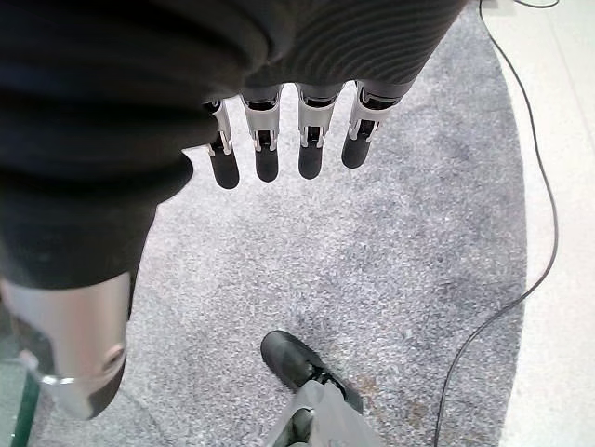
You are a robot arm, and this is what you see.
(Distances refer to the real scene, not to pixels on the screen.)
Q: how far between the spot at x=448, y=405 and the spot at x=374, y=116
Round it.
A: As the crow flies, the spot at x=448, y=405 to the spot at x=374, y=116 is 53 cm.
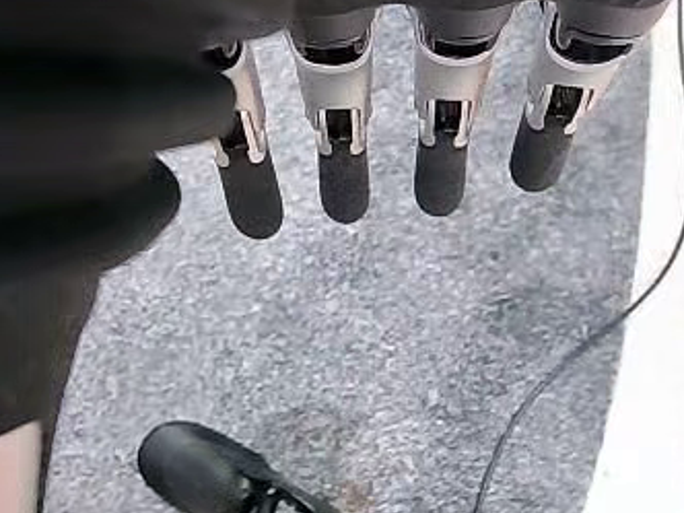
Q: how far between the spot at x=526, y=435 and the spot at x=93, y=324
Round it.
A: As the crow flies, the spot at x=526, y=435 to the spot at x=93, y=324 is 42 cm.
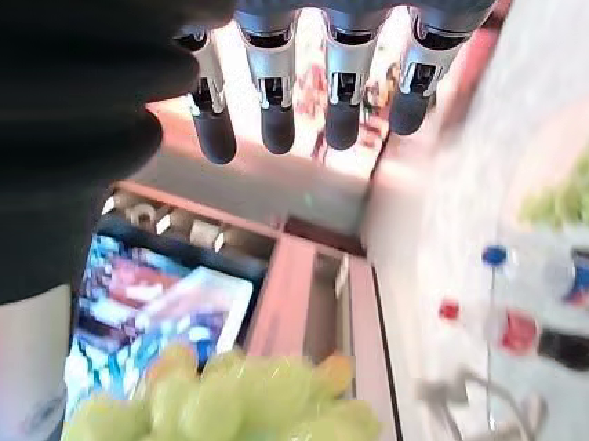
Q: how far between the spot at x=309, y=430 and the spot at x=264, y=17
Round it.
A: As the crow flies, the spot at x=309, y=430 to the spot at x=264, y=17 is 12 cm.
